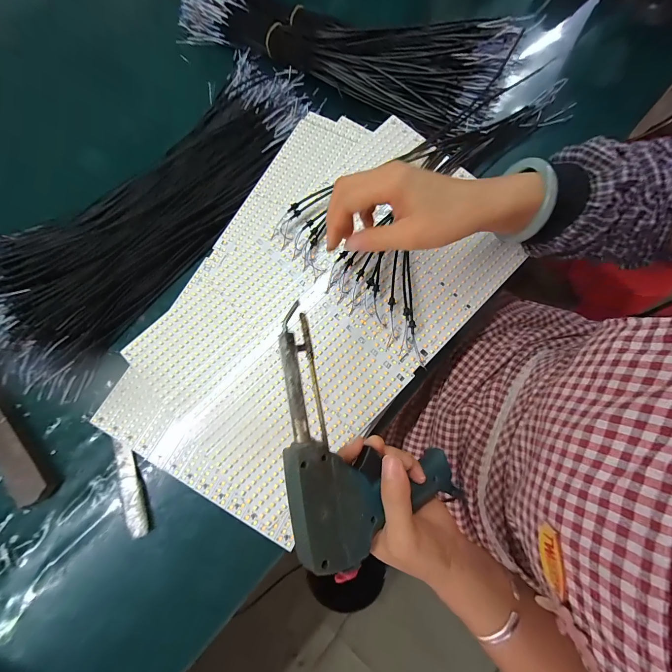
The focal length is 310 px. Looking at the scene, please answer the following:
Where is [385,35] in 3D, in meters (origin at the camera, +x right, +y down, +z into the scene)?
(0.062, -0.376, 0.385)

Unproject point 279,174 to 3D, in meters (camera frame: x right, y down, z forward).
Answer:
(-0.068, -0.194, 0.372)

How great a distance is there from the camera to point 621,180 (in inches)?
9.69

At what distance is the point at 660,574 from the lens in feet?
0.484

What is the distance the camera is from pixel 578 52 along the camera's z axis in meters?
0.487

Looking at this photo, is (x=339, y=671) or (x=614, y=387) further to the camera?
(x=339, y=671)

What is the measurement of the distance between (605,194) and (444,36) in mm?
288

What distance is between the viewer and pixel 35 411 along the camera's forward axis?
0.353 m

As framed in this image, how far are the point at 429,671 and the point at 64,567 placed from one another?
125.2cm

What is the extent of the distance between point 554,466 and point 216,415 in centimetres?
28.6

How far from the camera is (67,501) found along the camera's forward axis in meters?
0.332

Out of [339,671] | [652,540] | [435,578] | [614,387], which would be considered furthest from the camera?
[339,671]

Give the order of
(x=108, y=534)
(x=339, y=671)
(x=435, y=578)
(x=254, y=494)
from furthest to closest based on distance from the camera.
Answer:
(x=339, y=671) → (x=108, y=534) → (x=254, y=494) → (x=435, y=578)

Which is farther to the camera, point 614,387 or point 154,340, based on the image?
point 154,340

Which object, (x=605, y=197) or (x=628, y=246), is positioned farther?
(x=628, y=246)

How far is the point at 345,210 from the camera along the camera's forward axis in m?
0.254

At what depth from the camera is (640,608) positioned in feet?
0.496

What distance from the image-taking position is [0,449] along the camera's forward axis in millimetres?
332

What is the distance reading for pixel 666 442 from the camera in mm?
164

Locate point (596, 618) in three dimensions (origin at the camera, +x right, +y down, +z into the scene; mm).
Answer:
(145, 157, 171)

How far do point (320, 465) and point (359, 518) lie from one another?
2.04 inches

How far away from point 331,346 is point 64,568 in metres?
0.359

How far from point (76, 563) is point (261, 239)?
0.391 meters
